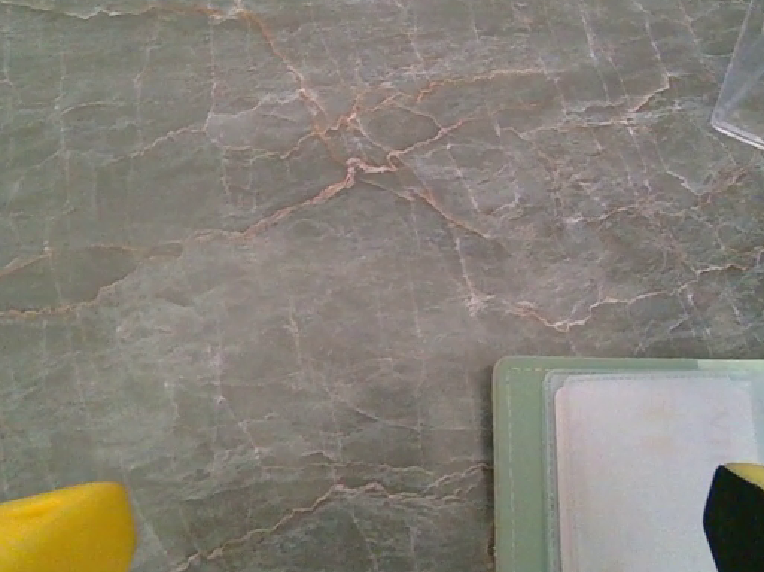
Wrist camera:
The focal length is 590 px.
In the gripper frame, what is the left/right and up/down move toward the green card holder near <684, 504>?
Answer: Right: 6.8 cm and down: 4.4 cm.
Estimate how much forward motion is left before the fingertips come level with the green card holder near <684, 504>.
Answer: Around 4.0 cm.
